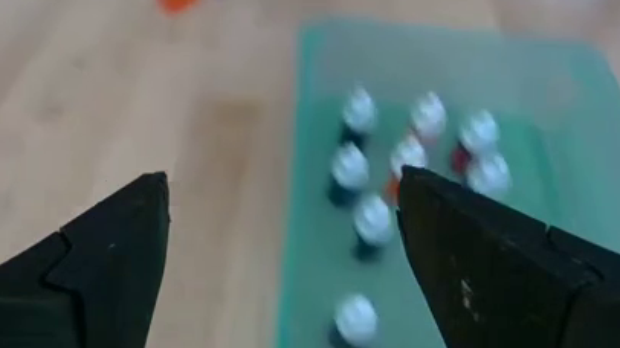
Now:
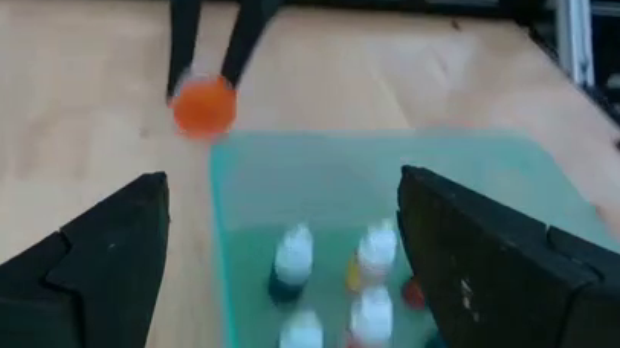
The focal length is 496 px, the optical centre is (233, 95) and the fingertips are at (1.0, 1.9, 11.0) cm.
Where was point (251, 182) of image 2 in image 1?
[335, 59]
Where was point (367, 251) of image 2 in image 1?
[420, 119]
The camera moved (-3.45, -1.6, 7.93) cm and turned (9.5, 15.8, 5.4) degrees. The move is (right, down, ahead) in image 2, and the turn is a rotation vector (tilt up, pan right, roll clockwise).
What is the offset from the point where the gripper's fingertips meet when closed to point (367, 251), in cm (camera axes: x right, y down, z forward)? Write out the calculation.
In image 1: (420, 119)
Lens distortion: small
Corrected for the turn = (420, 119) rotated by (-9.5, -15.8, -5.4) degrees = (282, 188)
Parallax in x = 282 - 367 = -85 px
Pixels from centre = 282 - 233 = 49 px
Depth = (focal length * move right - pixels from centre * move ahead) / parallax = (496 * (-3.45) - 49 * 7.93) / (-85) = (-1711.2 - 388.57) / (-85) = -2099.77 / (-85) = 24.7 cm
Right of the camera = (x - centre x) * depth / focal length = (367 - 233) * 24.7 / 496 = 6.7 cm
Down from the camera = (y - centre y) * depth / focal length = (251 - 95) * 24.7 / 496 = 7.8 cm
From the fingertips = (right, down, depth) - fingertips = (6.7, 7.8, 24.7) - (1.0, 1.9, 11.0) = (5.7, 5.9, 13.7) cm
Between the fingers? no
